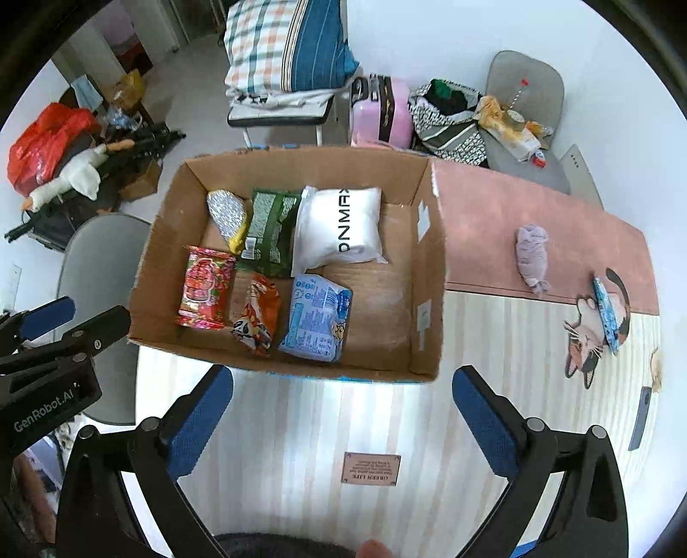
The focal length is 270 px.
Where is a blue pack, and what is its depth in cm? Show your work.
Position in the image: (317, 319)
Edge pixels: (307, 358), (326, 279)
Size in the image = √((326 − 307)² + (358 − 279)²) = 81 px
Physical size ≈ 9.7 cm
Distance from the camera = focal length × physical size / size in the image = 270 × 9.7 / 81 = 32.3 cm
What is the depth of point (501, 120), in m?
0.722
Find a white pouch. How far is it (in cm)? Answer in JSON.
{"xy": [343, 225], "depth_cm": 30.3}
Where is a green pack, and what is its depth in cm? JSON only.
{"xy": [270, 231], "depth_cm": 32.8}
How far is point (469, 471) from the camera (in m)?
0.278
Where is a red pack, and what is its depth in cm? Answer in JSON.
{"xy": [202, 287], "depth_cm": 31.1}
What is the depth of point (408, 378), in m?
0.219
